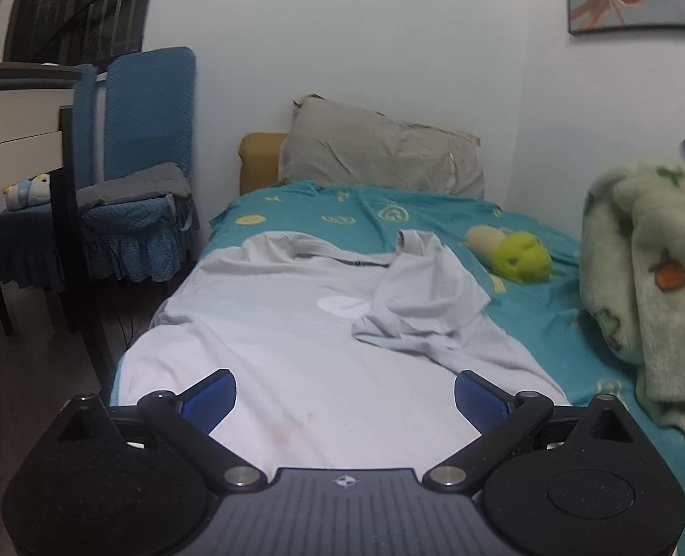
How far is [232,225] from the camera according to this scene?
2.403 feet

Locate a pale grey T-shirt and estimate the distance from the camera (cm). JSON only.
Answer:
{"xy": [296, 338], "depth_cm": 34.4}

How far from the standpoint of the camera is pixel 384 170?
1055mm

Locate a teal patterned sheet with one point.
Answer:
[437,211]

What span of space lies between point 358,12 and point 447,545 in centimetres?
143.8

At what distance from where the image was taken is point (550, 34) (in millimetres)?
965

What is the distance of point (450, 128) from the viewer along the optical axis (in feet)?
4.15

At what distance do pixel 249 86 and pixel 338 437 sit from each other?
4.069 feet

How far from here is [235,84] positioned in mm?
1101

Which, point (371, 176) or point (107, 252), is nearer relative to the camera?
point (107, 252)

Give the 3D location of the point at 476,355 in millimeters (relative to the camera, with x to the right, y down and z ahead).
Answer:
(129, 74, 317)

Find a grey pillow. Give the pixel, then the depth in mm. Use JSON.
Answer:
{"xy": [381, 150], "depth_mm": 1056}

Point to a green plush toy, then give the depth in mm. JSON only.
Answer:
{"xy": [517, 253], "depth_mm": 576}

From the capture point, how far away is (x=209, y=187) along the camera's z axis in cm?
123.6

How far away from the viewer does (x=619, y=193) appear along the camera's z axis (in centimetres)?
38.3

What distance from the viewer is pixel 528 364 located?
1.028ft

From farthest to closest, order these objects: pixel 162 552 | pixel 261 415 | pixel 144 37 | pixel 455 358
pixel 144 37 > pixel 455 358 > pixel 261 415 > pixel 162 552

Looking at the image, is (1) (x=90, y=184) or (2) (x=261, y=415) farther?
(1) (x=90, y=184)

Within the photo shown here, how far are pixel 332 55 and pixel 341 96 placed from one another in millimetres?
167

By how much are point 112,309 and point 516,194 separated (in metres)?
1.65

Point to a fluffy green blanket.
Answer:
[654, 282]

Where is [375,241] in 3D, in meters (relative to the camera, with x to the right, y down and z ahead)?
(0.064, -0.070, 0.685)
